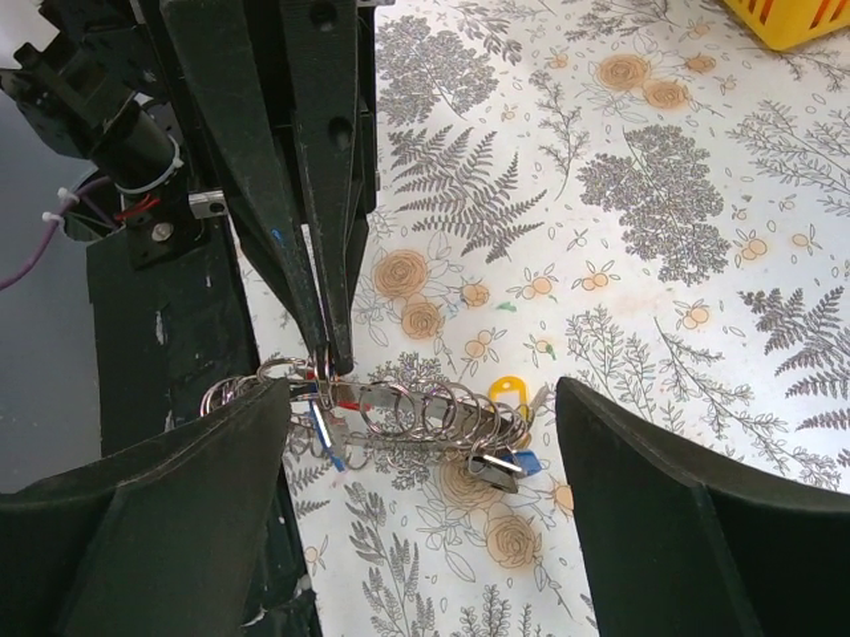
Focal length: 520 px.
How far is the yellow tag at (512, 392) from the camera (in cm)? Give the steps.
Physical size ≈ 2.3 cm
Endpoints: (494, 383), (528, 401)
Apparent size = sqrt((528 - 494)^2 + (401 - 383)^2) = 38 px
Distance from the camera = focal length * physical size / apparent size = 520 * 2.3 / 38 = 31.5 cm
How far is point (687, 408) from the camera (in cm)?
28.8
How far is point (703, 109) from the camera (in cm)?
37.1
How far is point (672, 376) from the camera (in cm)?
29.7
